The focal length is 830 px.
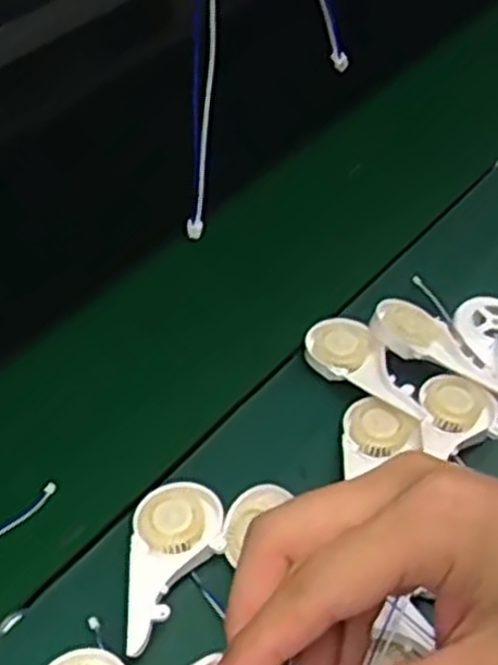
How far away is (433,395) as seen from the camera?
467 mm

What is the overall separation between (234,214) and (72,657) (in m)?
0.57

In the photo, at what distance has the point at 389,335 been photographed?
19.00 inches

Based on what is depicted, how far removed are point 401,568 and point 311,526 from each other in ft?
0.11

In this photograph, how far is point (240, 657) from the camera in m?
0.21

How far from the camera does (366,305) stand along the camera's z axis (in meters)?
0.53

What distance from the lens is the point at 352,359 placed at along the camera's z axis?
483 millimetres

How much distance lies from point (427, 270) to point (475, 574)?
34.6 cm

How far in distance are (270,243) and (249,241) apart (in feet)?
0.20

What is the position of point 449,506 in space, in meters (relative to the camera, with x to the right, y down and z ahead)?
(0.052, 0.046, 0.211)

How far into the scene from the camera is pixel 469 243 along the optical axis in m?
0.57

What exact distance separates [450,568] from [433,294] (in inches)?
13.19

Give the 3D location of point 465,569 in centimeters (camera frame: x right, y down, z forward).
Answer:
(5.7, 6.2, 21.1)

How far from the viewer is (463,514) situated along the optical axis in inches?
8.31

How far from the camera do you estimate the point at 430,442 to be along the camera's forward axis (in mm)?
447

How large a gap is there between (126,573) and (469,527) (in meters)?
0.23

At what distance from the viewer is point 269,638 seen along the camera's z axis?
0.21m

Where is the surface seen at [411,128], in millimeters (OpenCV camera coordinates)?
(381, -470, 1965)
